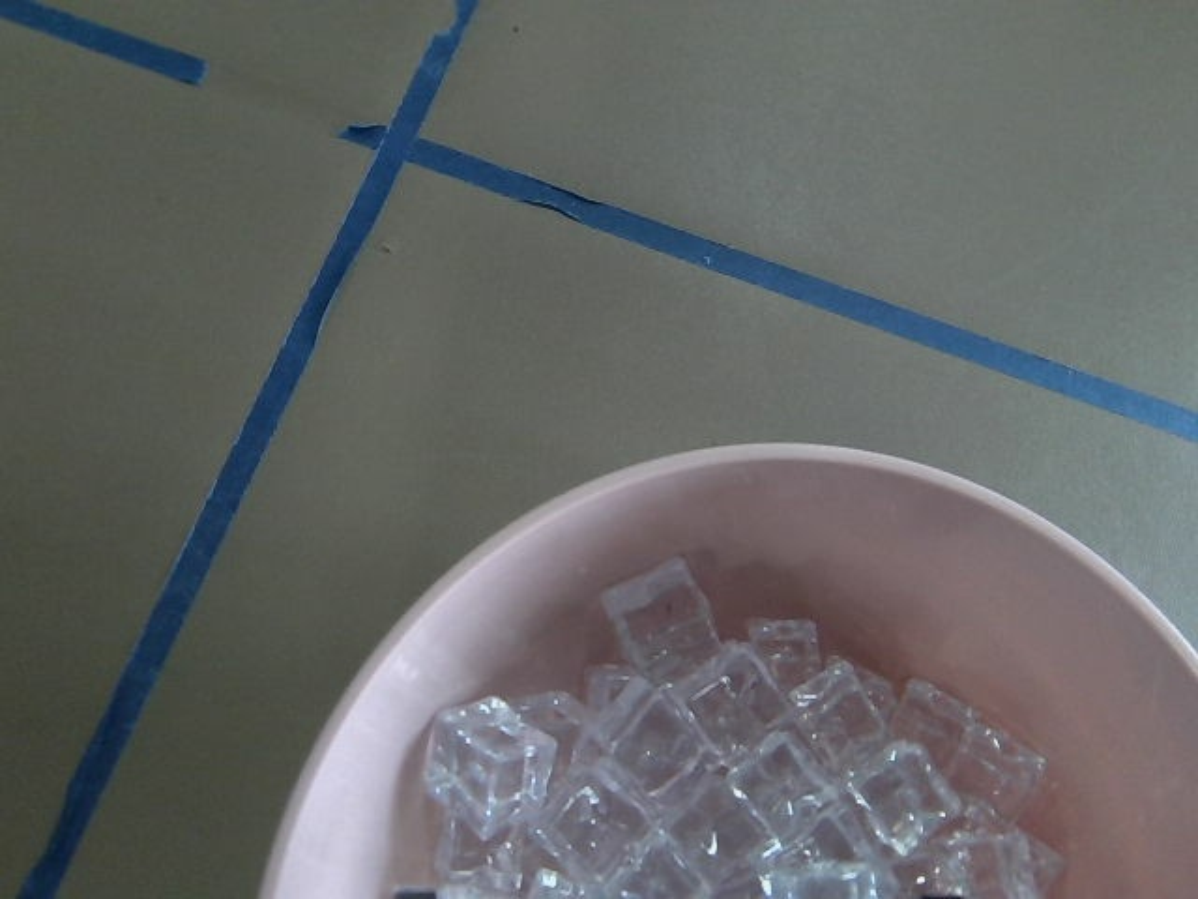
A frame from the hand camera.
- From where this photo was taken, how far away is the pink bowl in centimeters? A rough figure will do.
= 21
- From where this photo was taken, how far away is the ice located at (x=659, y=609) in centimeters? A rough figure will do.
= 23
